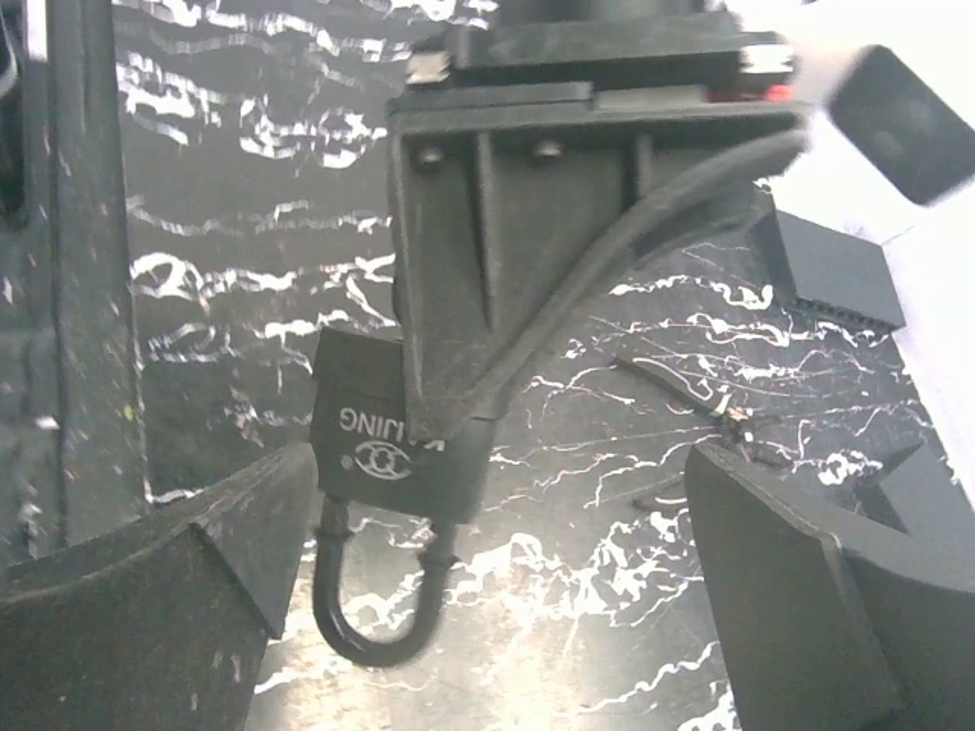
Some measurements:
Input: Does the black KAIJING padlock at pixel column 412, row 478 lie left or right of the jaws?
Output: Left.
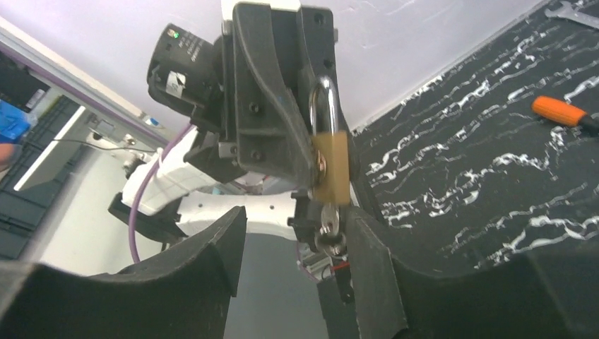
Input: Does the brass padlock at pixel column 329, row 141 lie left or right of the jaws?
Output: Right.
